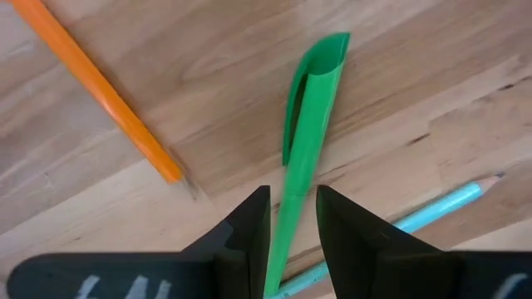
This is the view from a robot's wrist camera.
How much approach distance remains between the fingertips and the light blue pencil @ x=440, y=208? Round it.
2 centimeters.

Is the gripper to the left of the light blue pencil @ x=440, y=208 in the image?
Yes.

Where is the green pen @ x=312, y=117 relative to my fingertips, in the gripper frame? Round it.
Right by 1 centimeter, then up by 3 centimeters, then forward by 1 centimeter.

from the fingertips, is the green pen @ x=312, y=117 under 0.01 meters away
No.

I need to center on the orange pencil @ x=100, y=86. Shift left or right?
Left.

